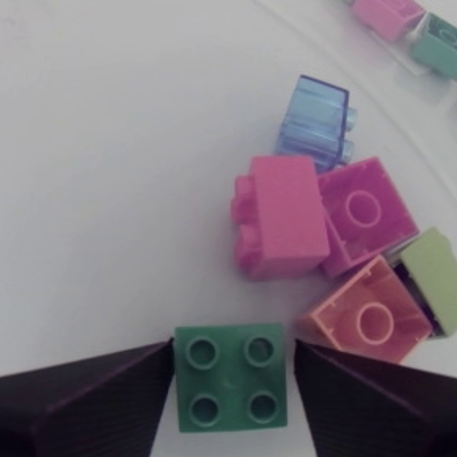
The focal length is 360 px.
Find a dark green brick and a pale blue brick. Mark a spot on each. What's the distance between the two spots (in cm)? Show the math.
Dark green brick: pixel (230, 379), depth ≈ 9.6 cm
Pale blue brick: pixel (314, 118), depth ≈ 11.3 cm
Gap in the image plane ≈ 8.6 cm
Depth gap = 11.3 - 9.6 = 1.7 cm
Straight-line distance = sqrt(gap in the image plane^2 + depth gap^2) = sqrt(8.6^2 + 1.7^2) = 8.8 cm
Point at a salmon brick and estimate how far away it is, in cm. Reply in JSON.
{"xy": [366, 313], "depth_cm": 10.7}
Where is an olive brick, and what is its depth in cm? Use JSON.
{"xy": [442, 278], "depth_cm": 10.0}
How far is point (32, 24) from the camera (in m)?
0.15
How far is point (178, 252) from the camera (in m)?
0.12
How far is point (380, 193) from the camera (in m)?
0.12
